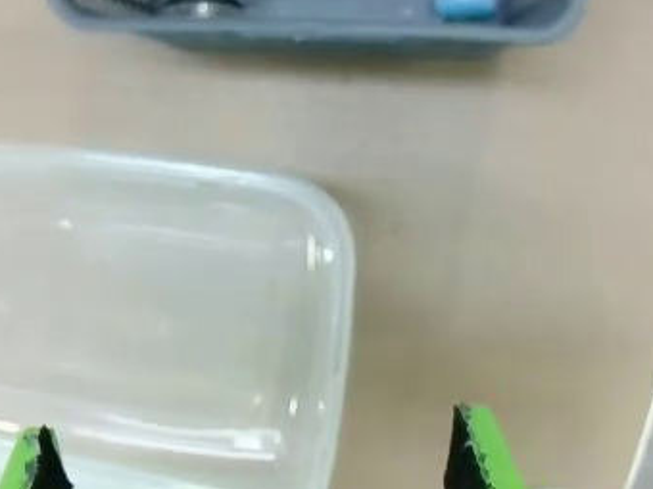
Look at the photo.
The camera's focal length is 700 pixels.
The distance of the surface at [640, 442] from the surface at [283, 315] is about 24.0 cm.
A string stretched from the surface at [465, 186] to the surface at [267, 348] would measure 14.7 cm.
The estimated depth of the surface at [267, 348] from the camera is 40.4 cm.
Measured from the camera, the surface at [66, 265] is 40.4 cm away.
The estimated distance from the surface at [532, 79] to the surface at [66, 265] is 29.6 cm.
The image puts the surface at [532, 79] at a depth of 37.9 cm.
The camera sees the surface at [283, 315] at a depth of 40.1 cm.
